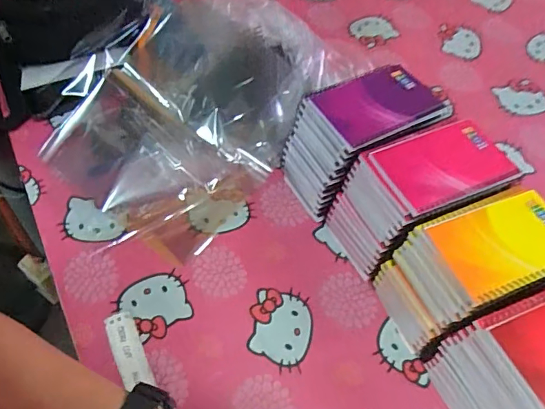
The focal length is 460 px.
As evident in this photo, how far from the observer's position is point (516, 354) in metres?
0.387

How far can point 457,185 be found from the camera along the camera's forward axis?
479mm

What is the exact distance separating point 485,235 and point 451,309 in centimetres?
7.5

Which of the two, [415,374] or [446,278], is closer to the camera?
[446,278]

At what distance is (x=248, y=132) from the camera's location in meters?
0.620

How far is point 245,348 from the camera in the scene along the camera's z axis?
490mm

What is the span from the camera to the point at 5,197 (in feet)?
2.485

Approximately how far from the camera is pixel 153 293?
51.2 centimetres

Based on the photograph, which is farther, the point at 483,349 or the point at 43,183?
the point at 43,183

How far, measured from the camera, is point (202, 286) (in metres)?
0.525

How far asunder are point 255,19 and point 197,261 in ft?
1.233

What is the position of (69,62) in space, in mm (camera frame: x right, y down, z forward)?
(-303, -212, 671)

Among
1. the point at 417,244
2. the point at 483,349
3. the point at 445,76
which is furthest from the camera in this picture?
the point at 445,76

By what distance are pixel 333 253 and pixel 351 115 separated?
0.164 meters

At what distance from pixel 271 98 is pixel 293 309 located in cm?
29.2

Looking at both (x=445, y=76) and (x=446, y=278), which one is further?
(x=445, y=76)

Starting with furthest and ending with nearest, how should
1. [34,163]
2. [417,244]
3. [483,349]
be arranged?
[34,163] > [417,244] > [483,349]

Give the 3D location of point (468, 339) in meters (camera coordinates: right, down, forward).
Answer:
(0.172, 0.121, 0.418)

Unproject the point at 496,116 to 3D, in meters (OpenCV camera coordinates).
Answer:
(0.327, -0.128, 0.734)

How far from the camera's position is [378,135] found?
0.513m

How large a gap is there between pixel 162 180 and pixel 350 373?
329mm

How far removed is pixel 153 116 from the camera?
0.640 meters

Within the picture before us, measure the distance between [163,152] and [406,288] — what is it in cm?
34.7
